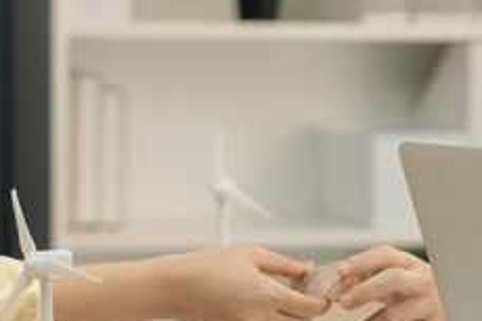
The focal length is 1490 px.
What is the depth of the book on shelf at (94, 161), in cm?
247.5
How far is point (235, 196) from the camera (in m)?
1.69
